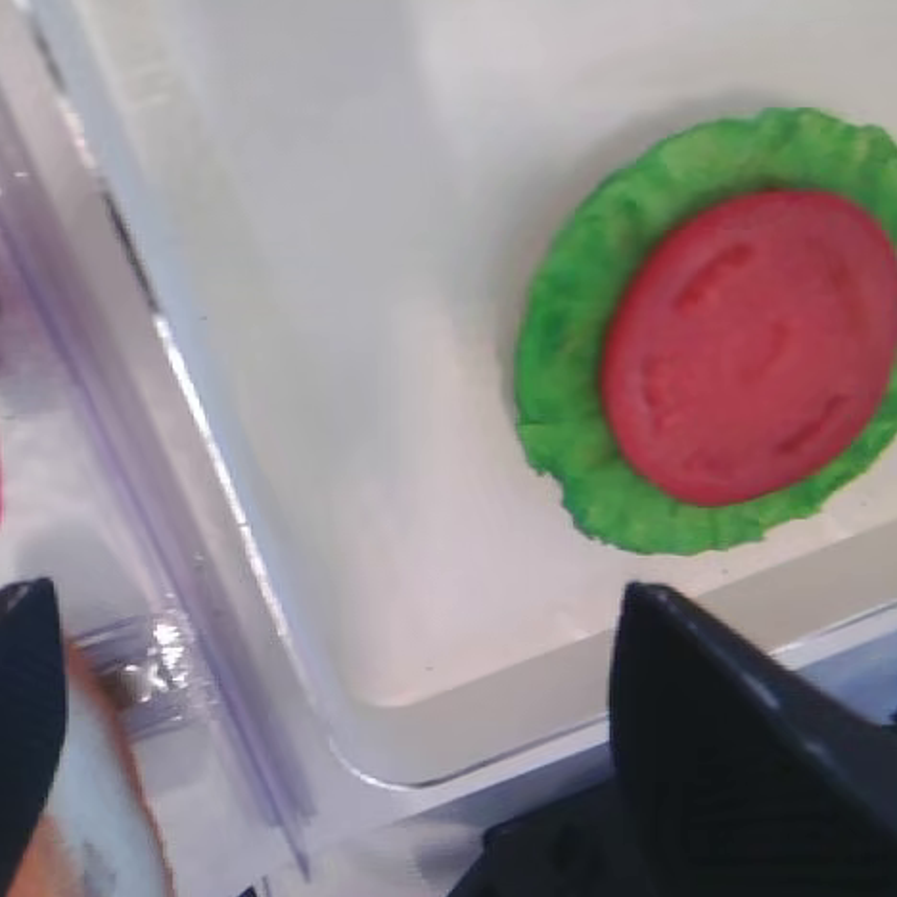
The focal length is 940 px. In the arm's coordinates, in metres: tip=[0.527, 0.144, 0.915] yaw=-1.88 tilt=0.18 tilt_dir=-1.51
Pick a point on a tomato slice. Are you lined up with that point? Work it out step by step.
Tomato slice: pixel (754, 340)
Going straight down, the gripper lands at: (247, 357)
Error right in the image ≈ 0.125 m
Error up in the image ≈ 0.005 m
Image right, in the arm's axes = (cos(yaw), sin(yaw)) = (cos(-1.88), sin(-1.88)) = (-0.304, -0.953)
Image up, in the arm's axes = (-sin(yaw), cos(yaw)) = (0.953, -0.304)
Move = error right · image right + error up · image up = 0.125 · (-0.304, -0.953) + 0.005 · (0.953, -0.304) = (-0.033, -0.121) m
Goal = tip + move = (0.527, 0.144) + (-0.033, -0.121) = (0.494, 0.023) m
Length of the move = √((-0.033)² + (-0.121)²) = 0.125 m
Lined up (within 0.02 m)? 0.125 ≥ 0.02, so no
